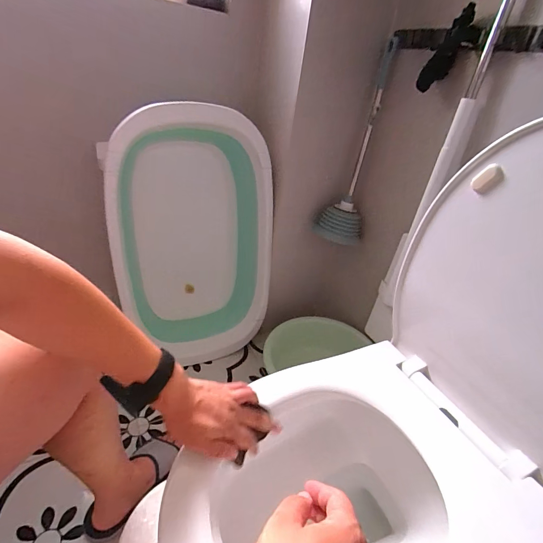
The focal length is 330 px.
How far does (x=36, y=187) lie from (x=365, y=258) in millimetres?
1074

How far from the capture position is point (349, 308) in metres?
1.057

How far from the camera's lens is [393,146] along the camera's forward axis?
87.5cm

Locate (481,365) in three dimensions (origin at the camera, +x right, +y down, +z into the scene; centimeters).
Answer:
(34.0, 15.2, 54.0)

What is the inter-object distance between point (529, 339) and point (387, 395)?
0.224m

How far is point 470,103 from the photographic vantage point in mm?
691

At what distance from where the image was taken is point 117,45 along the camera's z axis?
0.848 m

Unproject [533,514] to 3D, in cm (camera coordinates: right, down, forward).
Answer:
(31.9, 29.5, 40.6)

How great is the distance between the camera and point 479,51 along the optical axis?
2.212 ft

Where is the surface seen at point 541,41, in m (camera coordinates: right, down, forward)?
(0.463, -0.394, 0.574)

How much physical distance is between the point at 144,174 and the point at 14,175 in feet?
1.337

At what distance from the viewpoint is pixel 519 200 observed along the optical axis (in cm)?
44.9

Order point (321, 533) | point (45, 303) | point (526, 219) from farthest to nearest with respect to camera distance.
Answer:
point (526, 219) > point (45, 303) > point (321, 533)

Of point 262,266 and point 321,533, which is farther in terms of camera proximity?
point 262,266

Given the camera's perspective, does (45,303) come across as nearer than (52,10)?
Yes

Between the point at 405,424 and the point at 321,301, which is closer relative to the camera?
the point at 405,424

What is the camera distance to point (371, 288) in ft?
3.288

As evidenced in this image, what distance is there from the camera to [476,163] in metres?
0.461

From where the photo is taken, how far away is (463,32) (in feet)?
2.265

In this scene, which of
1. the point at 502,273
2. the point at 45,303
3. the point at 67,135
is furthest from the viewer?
the point at 67,135

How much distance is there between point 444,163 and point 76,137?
1.011 meters

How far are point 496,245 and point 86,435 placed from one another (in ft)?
2.263

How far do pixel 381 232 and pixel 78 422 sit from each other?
81.3cm
